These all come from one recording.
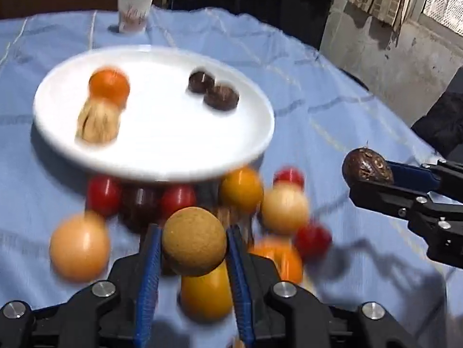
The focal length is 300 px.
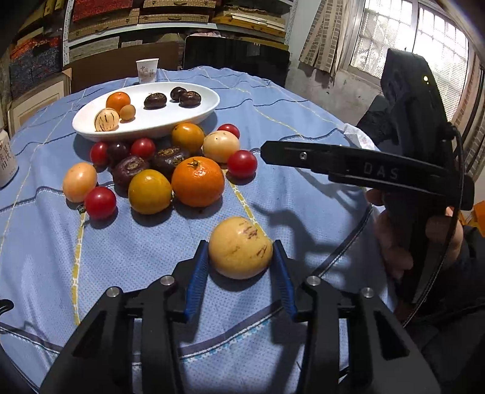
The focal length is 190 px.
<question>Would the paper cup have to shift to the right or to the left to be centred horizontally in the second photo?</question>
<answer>Right.</answer>
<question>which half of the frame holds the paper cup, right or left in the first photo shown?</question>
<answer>Left.</answer>
